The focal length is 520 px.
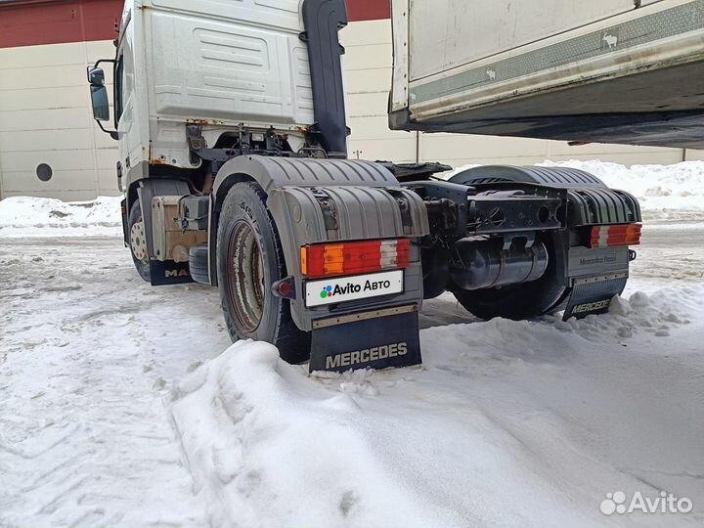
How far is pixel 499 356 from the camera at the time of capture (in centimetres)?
310

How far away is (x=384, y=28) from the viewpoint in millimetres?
14406

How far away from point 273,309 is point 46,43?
54.9ft

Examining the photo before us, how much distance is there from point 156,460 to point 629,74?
2195mm

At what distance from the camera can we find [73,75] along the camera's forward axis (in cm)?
1556

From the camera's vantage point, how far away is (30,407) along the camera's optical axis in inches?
99.3

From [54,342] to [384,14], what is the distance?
13.4m

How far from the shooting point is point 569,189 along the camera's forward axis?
3459mm

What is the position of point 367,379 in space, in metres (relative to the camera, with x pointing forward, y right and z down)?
(2.60, 0.08, 0.58)

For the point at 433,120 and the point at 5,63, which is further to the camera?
the point at 5,63

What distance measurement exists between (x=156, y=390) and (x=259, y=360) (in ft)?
2.24

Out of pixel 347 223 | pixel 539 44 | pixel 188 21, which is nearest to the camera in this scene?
pixel 539 44

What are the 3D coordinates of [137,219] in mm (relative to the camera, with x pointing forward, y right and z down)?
(5457, -2242, -465)

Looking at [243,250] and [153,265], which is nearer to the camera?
[243,250]

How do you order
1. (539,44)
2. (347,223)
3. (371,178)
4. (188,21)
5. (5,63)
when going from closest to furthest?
(539,44) → (347,223) → (371,178) → (188,21) → (5,63)

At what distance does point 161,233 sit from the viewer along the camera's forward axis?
4.61 metres

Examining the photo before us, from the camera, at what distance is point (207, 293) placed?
5.31 meters

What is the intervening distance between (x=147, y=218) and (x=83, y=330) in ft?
4.52

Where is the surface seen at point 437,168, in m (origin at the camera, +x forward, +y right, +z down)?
(3.70, 0.61, -0.67)

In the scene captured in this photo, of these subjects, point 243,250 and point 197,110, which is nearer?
point 243,250

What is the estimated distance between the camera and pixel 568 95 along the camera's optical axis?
2010mm

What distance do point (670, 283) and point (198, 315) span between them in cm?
465

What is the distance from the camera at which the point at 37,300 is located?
4.89 metres
